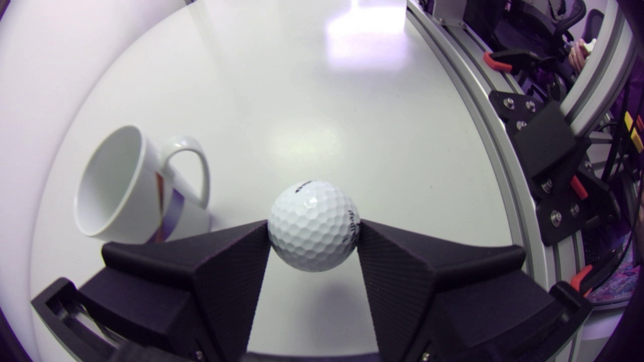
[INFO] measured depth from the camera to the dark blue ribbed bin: Not visible.
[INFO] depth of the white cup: 9.2 centimetres.
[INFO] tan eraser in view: No.
